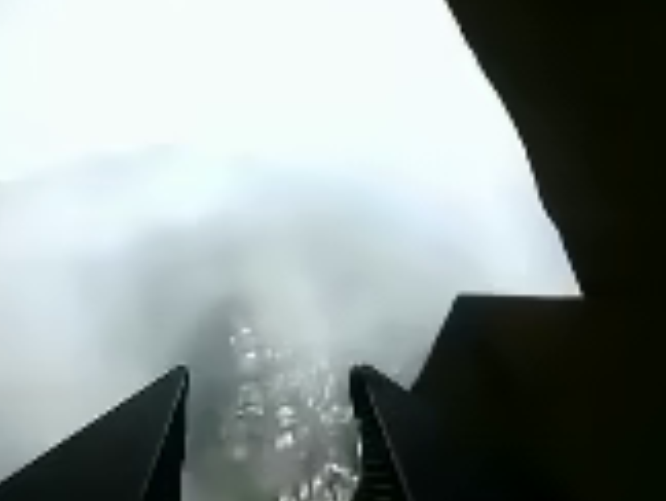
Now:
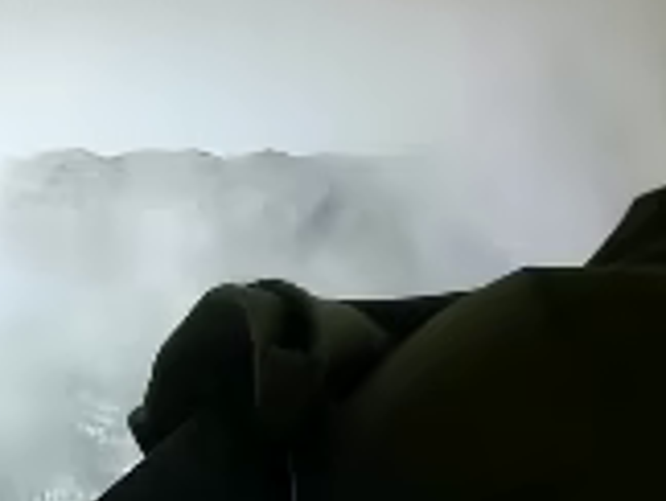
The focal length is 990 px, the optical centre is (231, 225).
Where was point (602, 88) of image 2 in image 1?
out of view
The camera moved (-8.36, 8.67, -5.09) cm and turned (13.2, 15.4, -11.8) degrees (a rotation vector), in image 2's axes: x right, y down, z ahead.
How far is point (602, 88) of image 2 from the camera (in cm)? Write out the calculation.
Same point in image 1: out of view, so can't triangulate
Depth by eye ≈ 46.0 cm
